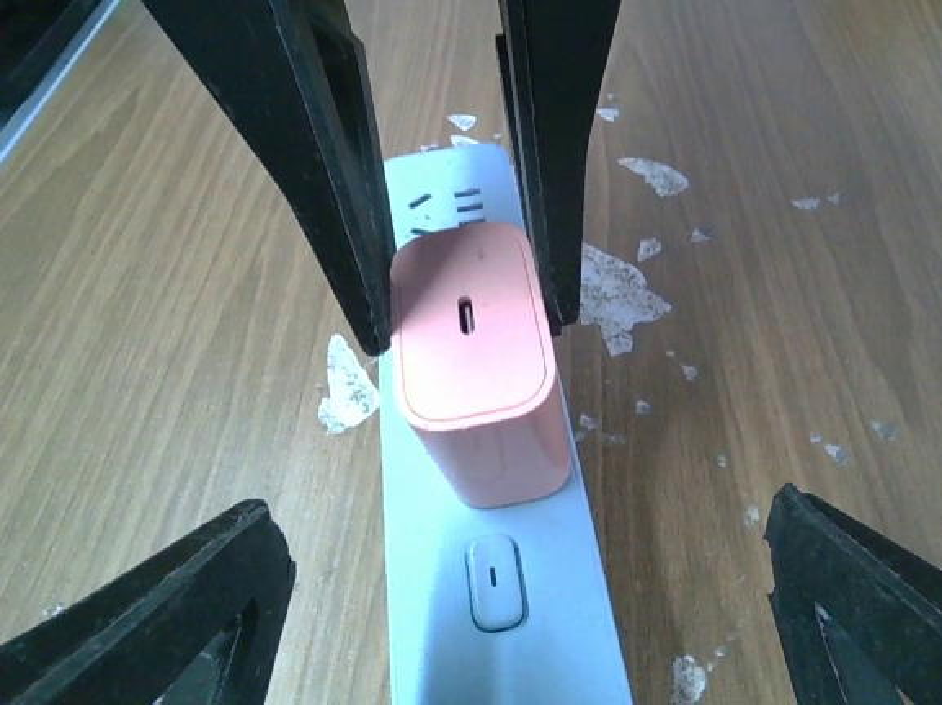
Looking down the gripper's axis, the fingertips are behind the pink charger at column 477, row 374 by 2 cm.
